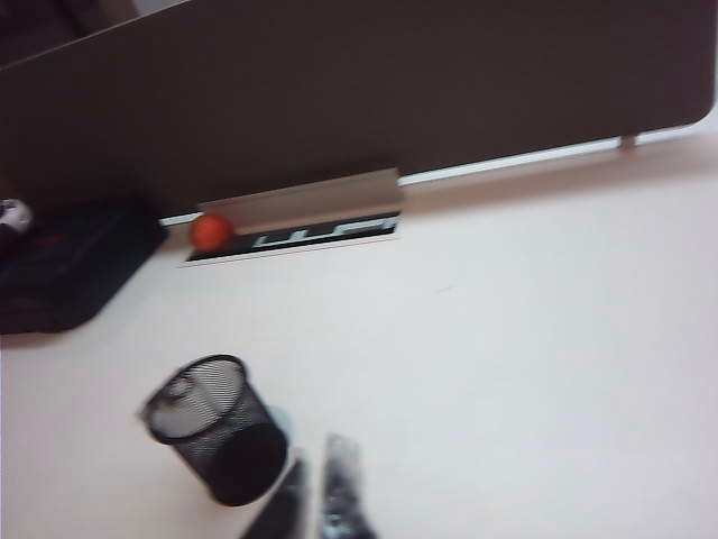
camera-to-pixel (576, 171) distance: 27.8 inches
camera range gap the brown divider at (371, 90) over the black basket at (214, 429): 12.7 inches
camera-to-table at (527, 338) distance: 19.4 inches
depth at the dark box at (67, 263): 30.5 inches
